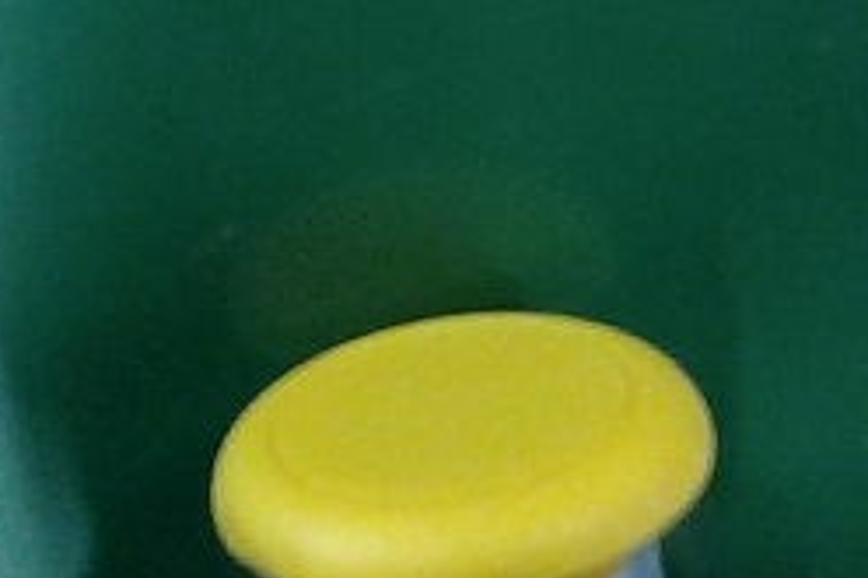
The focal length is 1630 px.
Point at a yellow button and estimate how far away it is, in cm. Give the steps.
Location: (446, 474)
Endpoints: (216, 494), (711, 449)
Size in the image = √((711 − 216)² + (494 − 449)²) = 497 px
True size ≈ 3.9 cm
Depth = focal length × true size / size in the image = 1630 × 3.9 / 497 = 12.8 cm
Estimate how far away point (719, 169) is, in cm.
14.7
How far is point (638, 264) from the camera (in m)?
0.149
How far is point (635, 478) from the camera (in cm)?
12.1
